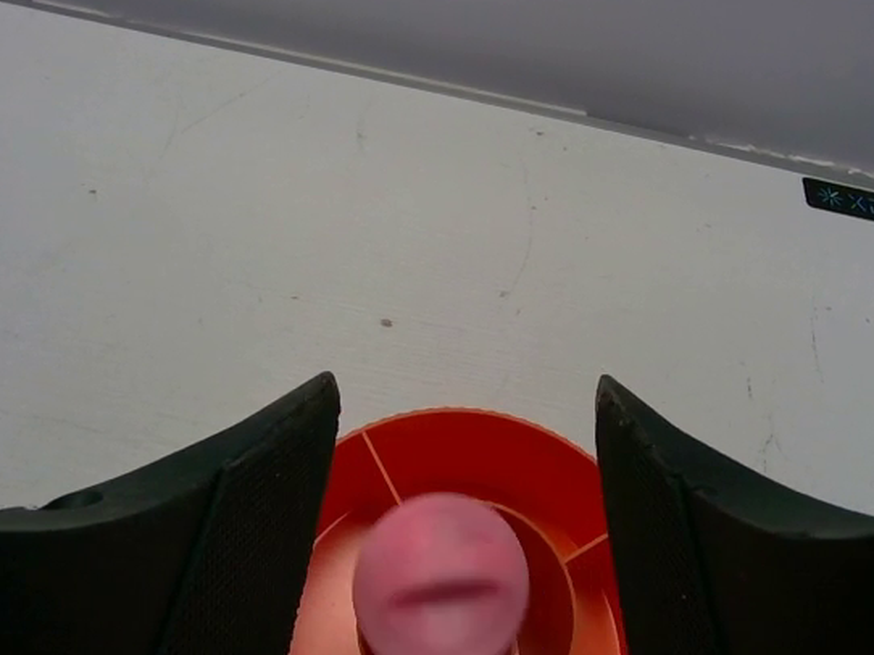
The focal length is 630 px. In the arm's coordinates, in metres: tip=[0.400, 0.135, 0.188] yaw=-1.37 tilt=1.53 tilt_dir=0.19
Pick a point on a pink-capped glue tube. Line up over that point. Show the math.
Pink-capped glue tube: pixel (442, 573)
Going straight down, the gripper lands at: (433, 581)
Gap right in the image ≈ -0.002 m
Gap up in the image ≈ -0.037 m
Image right, in the arm's axes = (cos(yaw), sin(yaw)) = (cos(-1.37), sin(-1.37)) = (0.199, -0.980)
Image up, in the arm's axes = (-sin(yaw), cos(yaw)) = (0.980, 0.199)
Move = gap right × image right + gap up × image up = -0.002 × (0.199, -0.980) + (-0.037) × (0.980, 0.199) = (-0.037, -0.005) m
New position = tip + move = (0.400, 0.135) + (-0.037, -0.005) = (0.363, 0.130) m
Distance to move = √((-0.037)² + (-0.005)²) = 0.037 m
Lined up before the move (within 0.02 m)? 0.037 ≥ 0.02, so no
